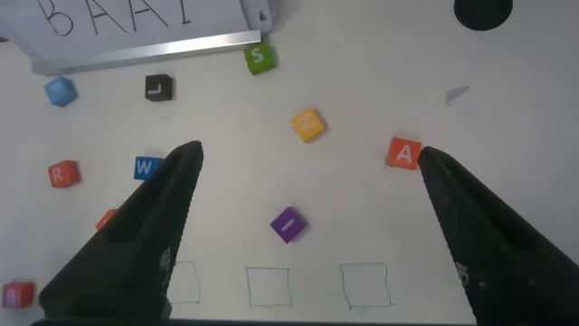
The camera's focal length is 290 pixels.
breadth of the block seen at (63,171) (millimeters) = 35
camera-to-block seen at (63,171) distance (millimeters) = 385
